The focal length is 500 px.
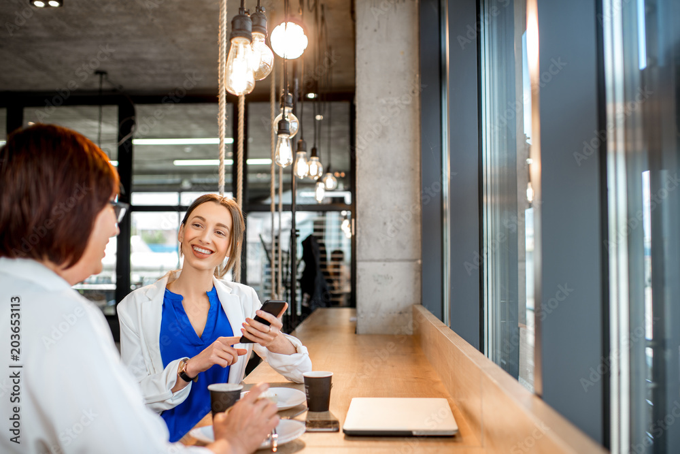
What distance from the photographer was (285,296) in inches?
256

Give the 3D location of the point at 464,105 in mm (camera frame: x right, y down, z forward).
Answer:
(569, -552, 2258)

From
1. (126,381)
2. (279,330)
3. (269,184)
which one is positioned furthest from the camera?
(269,184)

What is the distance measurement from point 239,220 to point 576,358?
1.27 meters

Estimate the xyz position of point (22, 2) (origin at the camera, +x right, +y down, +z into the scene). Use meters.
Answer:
(-2.85, -2.01, 4.44)

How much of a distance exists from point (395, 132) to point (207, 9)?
2554mm

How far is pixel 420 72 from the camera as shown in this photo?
3.06 metres

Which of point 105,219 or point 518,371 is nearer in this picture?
point 105,219

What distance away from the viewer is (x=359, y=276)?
3.10 m

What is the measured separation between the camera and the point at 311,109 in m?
6.92

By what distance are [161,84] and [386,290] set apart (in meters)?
4.96

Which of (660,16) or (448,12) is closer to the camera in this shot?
(660,16)

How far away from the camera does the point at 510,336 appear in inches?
73.5

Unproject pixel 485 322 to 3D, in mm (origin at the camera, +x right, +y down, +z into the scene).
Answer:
(671, 438, 2279)

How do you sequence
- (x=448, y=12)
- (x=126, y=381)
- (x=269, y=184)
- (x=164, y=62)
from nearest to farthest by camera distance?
1. (x=126, y=381)
2. (x=448, y=12)
3. (x=164, y=62)
4. (x=269, y=184)

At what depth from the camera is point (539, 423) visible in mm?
831

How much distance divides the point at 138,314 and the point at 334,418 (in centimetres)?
80

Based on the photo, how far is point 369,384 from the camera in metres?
1.73

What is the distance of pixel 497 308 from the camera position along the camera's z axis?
2121 millimetres

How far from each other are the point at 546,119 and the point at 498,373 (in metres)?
0.58

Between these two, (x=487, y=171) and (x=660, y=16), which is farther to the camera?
(x=487, y=171)

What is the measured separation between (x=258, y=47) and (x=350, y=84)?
5122mm

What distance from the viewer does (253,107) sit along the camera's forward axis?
22.5 ft
